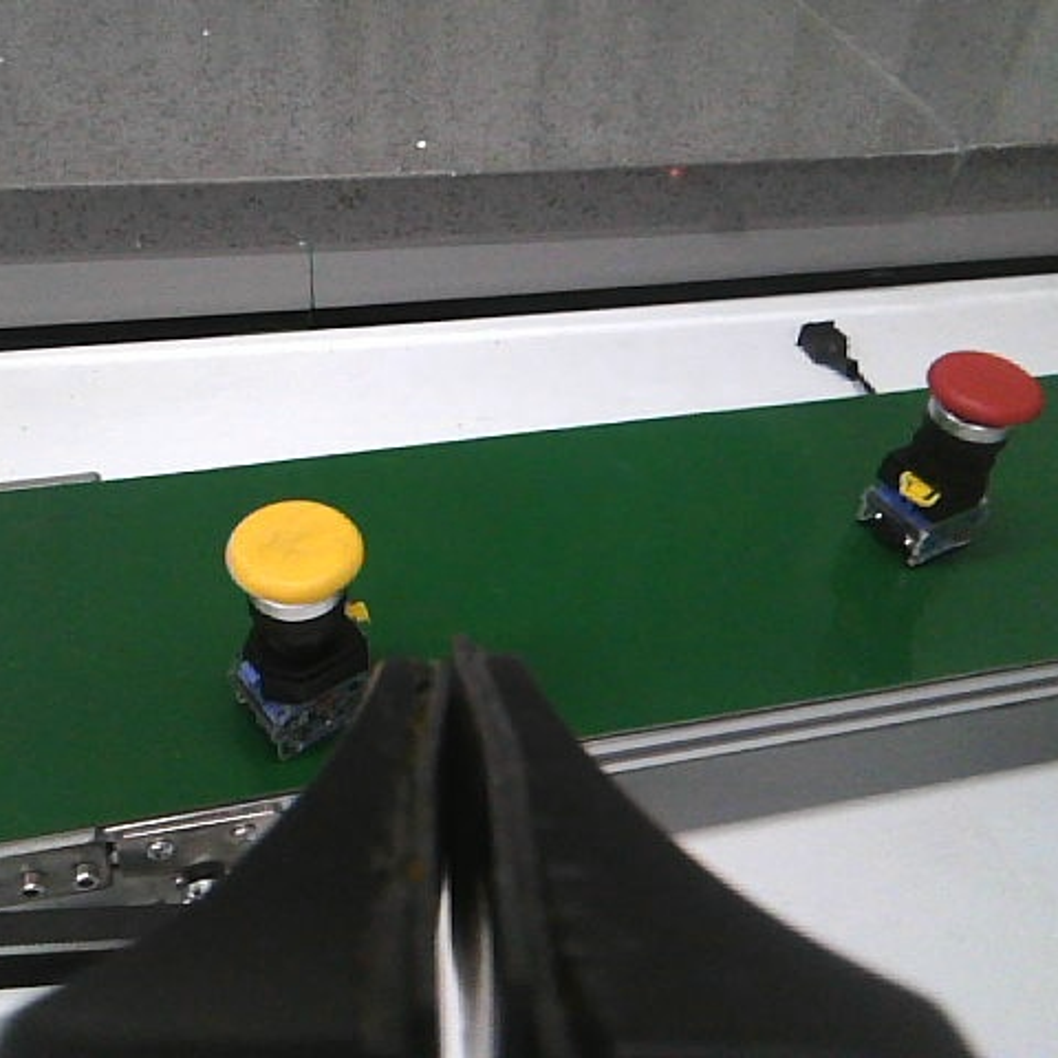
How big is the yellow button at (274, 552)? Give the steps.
Actual size ~ 3.7 cm
Endpoints: (225, 552), (362, 552)
Size in the image = 362 - 225 = 137 px
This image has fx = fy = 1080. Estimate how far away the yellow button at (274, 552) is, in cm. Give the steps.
Distance from the camera = focal length * actual size / size in the image = 1080 * 3.7 / 137 = 29.2 cm
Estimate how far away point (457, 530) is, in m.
0.41
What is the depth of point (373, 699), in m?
0.11
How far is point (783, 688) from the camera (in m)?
0.36
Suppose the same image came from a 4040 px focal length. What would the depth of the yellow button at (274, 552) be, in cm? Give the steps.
Distance from the camera = focal length * actual size / size in the image = 4040 * 3.7 / 137 = 109.1 cm
